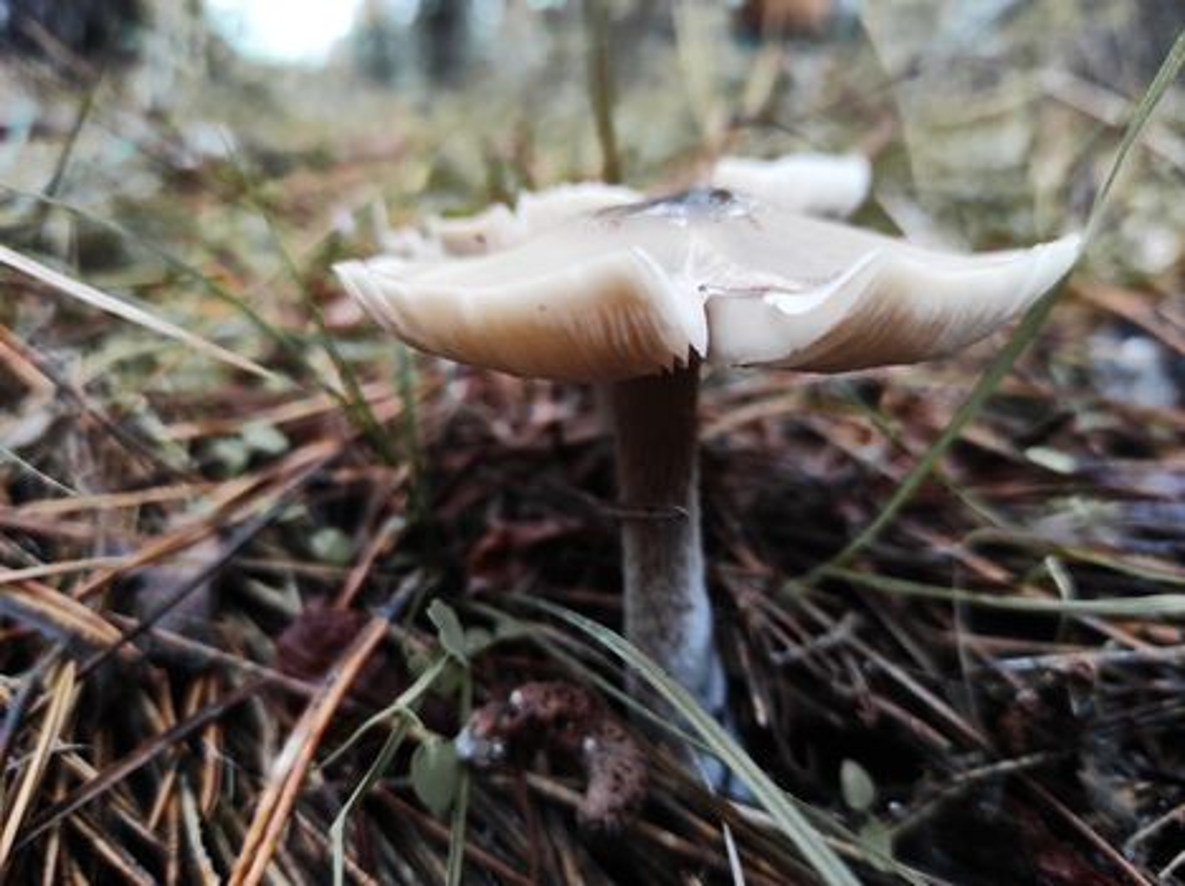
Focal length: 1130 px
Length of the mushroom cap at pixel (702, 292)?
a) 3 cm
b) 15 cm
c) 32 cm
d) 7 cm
d
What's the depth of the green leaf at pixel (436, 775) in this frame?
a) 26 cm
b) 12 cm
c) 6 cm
b
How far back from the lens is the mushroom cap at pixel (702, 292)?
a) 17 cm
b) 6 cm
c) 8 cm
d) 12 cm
d
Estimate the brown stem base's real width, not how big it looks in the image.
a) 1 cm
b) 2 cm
a
